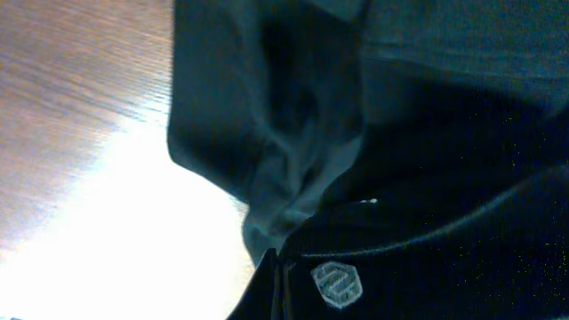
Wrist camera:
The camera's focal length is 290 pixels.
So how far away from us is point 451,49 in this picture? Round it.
14 centimeters
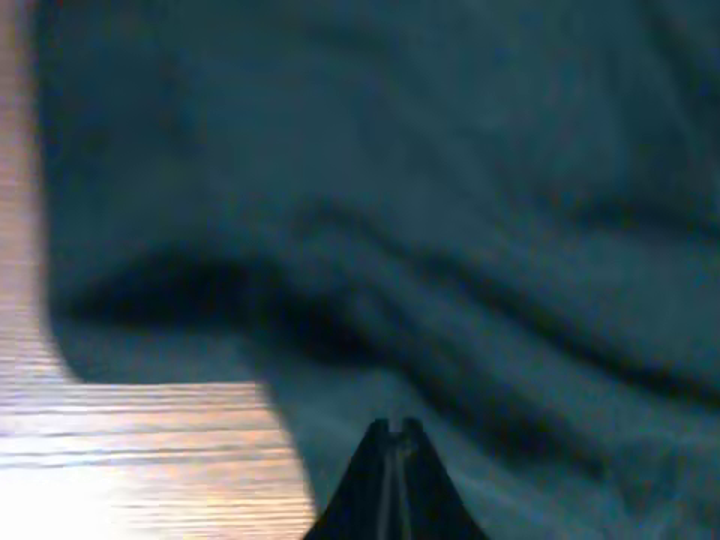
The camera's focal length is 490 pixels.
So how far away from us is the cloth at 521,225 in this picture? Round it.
19 centimeters
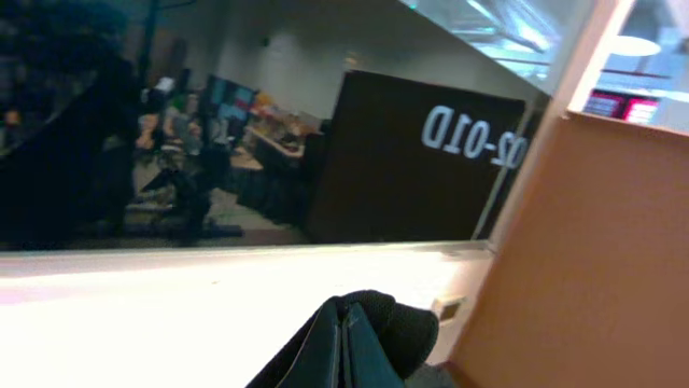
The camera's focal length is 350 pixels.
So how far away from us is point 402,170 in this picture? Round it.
70 centimeters
